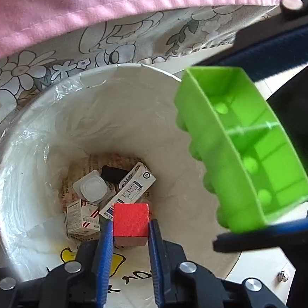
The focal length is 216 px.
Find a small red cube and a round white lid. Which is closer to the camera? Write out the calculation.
Small red cube: pixel (131, 221), depth: about 11.9 cm
Round white lid: pixel (92, 188), depth: about 39.7 cm
Comparison: 11.9 < 39.7
Closer: small red cube
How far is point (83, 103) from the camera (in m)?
0.22
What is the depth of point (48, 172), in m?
0.28
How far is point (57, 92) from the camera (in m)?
0.18
